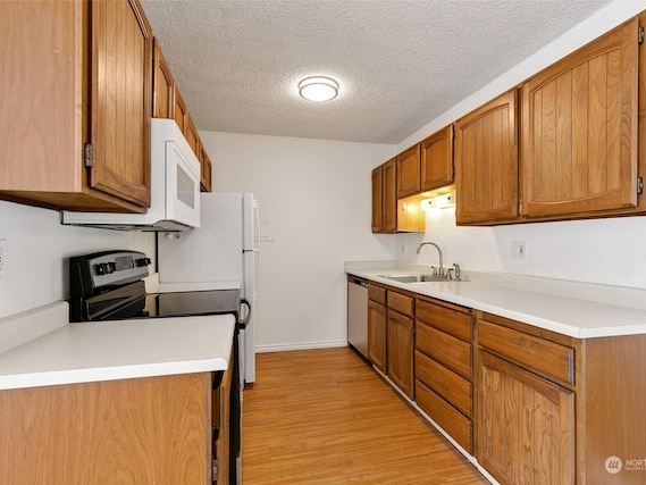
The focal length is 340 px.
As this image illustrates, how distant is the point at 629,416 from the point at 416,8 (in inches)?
76.5

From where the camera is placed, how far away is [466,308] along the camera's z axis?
1779mm

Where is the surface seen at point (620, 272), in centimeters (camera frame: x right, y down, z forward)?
(140, 14, 159)

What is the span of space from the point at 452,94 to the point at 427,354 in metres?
1.94

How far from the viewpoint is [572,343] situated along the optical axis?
1205 mm

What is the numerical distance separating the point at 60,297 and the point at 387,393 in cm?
221

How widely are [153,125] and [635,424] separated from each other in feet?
6.96

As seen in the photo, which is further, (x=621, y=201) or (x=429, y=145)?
(x=429, y=145)

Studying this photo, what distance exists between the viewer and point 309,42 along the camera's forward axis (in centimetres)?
195

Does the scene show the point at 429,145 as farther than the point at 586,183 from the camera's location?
Yes

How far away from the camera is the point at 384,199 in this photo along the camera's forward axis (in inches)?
139

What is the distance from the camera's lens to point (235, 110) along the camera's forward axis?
2.94 metres

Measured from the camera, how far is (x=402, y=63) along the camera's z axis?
2158 mm

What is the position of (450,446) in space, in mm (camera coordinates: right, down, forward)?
(731, 1173, 1954)

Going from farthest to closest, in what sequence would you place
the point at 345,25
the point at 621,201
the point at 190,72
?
the point at 190,72 > the point at 345,25 > the point at 621,201

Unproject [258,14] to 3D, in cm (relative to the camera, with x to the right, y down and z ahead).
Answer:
(-33, -115, 172)

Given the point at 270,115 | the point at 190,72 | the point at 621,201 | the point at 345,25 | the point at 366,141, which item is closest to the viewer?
the point at 621,201

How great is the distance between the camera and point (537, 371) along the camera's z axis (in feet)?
4.46

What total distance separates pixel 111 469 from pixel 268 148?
3.17 metres

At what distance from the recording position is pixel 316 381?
286cm

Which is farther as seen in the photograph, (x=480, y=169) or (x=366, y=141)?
(x=366, y=141)

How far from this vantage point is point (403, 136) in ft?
12.0

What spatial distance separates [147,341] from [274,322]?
258cm
